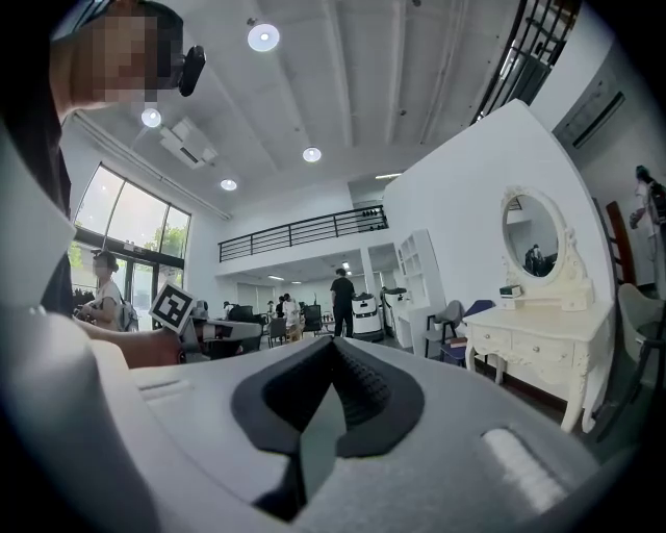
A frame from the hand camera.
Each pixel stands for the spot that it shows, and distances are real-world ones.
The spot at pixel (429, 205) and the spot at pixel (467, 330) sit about 1.66 m from each other.
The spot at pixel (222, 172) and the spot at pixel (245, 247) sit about 2.56 m from each other.
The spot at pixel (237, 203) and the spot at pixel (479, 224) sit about 6.83 m from each other.
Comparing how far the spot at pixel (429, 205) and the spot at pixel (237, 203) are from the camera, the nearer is the spot at pixel (429, 205).
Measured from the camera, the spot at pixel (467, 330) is 0.97 m away.
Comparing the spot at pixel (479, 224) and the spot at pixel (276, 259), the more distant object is the spot at pixel (276, 259).
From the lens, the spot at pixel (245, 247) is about 4.87 m away.
